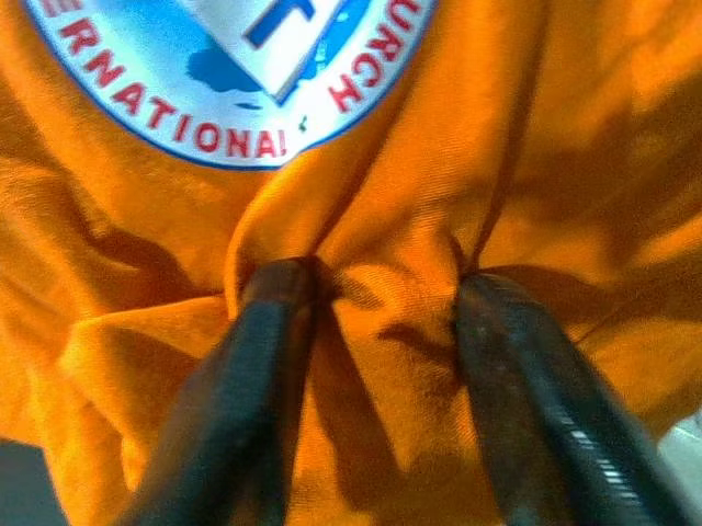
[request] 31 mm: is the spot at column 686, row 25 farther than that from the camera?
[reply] Yes.
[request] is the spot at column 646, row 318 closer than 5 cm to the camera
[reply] No.
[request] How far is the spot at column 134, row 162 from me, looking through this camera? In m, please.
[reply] It's about 0.089 m away.
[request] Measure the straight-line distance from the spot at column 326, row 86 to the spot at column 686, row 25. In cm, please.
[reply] About 6.2 cm apart.
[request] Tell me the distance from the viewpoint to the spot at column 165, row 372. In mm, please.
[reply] 96 mm.
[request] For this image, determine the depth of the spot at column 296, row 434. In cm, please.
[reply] The depth is 7.2 cm.
